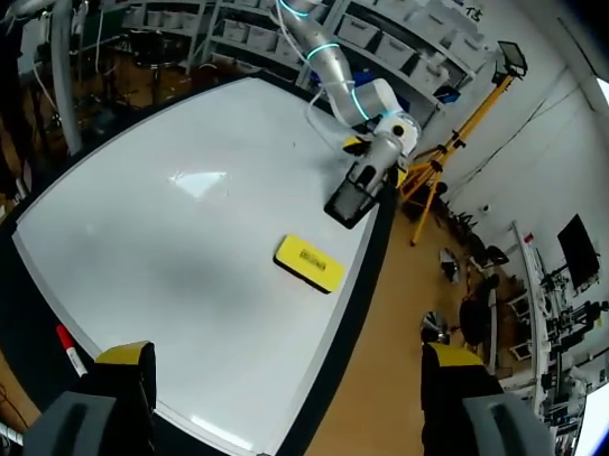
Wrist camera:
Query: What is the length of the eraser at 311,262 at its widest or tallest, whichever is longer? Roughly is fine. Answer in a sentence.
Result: I make the eraser at 311,262 about 12 cm.
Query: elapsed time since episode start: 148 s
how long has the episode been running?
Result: 148 s
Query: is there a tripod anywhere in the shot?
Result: Yes, there is.
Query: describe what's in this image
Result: A wrist camera view of a whiteboard lying flat with a yellow eraser on it, a red-capped marker at its edge, another robot arm reaching over it, and a cluttered lab with shelves and a yellow tripod behind.
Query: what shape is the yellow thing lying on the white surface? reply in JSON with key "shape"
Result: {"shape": "rectangular"}
